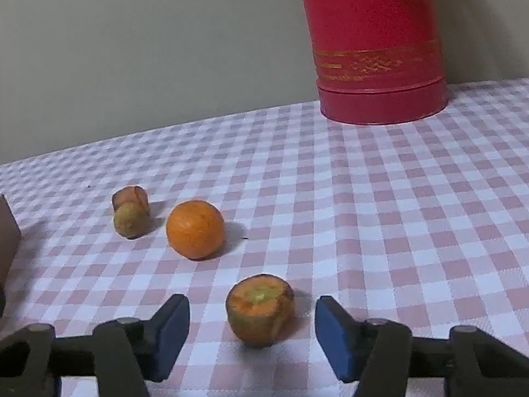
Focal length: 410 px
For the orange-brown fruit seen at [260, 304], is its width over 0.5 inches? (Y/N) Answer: Y
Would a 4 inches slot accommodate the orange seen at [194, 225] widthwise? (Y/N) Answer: Y
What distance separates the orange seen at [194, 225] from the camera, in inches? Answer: 9.7
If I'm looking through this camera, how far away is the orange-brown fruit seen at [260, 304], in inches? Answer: 7.1
